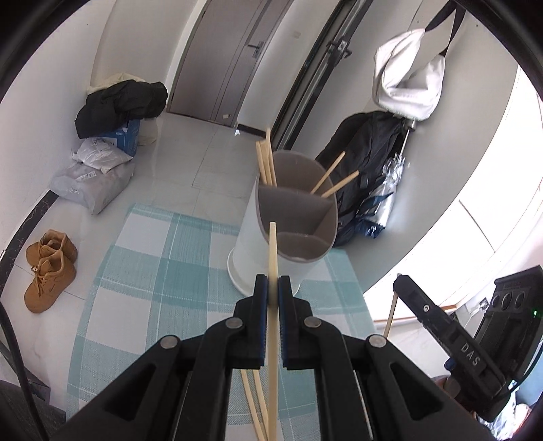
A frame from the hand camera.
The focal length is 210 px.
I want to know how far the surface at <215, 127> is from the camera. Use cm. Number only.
201.9
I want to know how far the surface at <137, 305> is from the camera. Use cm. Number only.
20.0
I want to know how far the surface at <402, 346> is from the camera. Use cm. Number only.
83.5
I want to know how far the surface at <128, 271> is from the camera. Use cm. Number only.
22.3
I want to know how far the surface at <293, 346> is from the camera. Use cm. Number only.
6.7
